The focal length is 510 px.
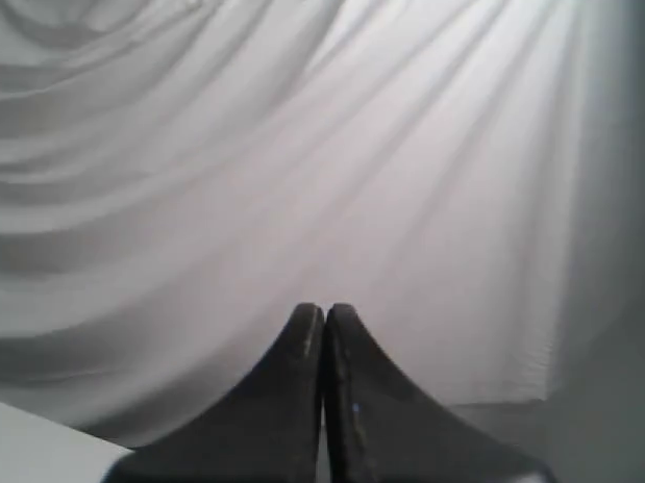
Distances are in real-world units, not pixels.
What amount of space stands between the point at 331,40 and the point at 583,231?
50.6cm

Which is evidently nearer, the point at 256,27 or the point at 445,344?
the point at 256,27

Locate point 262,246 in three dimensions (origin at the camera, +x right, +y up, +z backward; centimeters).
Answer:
(-10.9, -0.8, -92.7)

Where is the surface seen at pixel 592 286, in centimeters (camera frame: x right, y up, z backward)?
(42.5, -7.1, -82.3)

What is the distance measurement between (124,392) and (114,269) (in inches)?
9.20

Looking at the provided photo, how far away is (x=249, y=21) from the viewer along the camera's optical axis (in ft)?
2.648

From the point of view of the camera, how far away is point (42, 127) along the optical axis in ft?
2.818

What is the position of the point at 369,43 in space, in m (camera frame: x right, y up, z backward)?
(0.079, 0.336, -0.862)

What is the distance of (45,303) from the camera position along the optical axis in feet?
3.045

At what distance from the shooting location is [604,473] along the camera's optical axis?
2.790 ft

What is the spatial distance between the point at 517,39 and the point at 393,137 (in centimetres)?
25.2

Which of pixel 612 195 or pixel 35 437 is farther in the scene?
pixel 35 437

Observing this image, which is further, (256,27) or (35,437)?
(35,437)

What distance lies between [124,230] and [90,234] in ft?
0.194

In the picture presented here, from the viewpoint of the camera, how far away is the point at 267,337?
96.0 centimetres

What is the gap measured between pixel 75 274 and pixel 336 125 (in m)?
0.533

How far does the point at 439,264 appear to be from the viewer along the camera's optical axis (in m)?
0.916

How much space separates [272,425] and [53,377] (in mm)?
1073

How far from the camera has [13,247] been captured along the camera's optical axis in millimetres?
893

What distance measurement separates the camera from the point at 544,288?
0.854m

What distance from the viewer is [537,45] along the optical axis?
0.824 metres
